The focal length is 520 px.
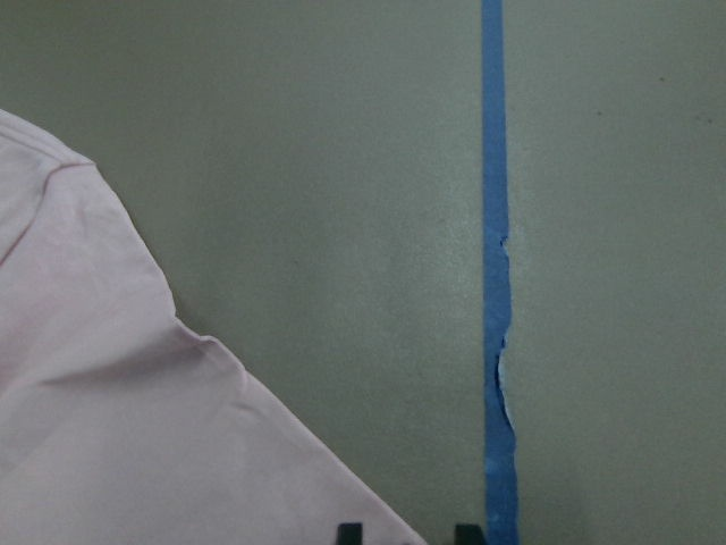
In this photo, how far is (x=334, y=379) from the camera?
0.18m

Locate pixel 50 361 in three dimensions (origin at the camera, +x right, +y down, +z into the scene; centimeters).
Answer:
(-11.1, 3.2, 18.4)

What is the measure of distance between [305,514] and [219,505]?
2.7 cm

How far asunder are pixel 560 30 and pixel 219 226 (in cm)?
18.8

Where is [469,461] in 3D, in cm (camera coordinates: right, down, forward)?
(3.3, 6.1, 16.8)

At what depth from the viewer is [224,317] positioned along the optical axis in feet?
0.63

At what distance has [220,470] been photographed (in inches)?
6.59

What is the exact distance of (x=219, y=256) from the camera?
0.665ft

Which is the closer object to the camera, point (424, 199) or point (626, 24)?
point (424, 199)

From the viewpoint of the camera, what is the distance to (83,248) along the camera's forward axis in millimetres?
204

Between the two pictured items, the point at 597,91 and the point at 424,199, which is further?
the point at 597,91

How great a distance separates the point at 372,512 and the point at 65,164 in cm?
18.4

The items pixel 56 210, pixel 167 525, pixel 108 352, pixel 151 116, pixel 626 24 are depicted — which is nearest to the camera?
pixel 167 525

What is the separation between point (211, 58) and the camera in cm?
25.0

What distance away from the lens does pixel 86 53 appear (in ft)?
0.83

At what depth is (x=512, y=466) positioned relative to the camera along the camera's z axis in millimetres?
167

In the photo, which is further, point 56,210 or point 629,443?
point 56,210

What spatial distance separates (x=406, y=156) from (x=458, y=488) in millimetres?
131

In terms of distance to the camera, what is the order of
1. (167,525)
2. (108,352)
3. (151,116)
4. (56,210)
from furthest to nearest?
(151,116)
(56,210)
(108,352)
(167,525)

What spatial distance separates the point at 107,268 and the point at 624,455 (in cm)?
19.4

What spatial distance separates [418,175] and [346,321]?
7.1 centimetres

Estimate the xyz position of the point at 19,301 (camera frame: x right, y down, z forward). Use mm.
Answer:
(-128, 11, 194)

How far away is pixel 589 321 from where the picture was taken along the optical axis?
0.616 ft
